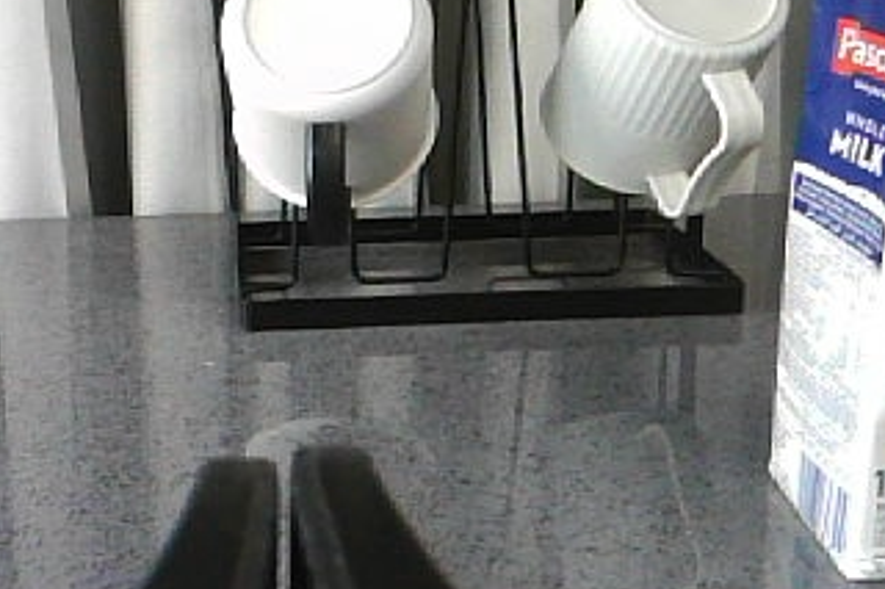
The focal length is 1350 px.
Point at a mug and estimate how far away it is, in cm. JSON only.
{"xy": [648, 100], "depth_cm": 54.8}
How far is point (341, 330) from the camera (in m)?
0.582
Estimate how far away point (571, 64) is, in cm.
58.0
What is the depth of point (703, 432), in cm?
47.8
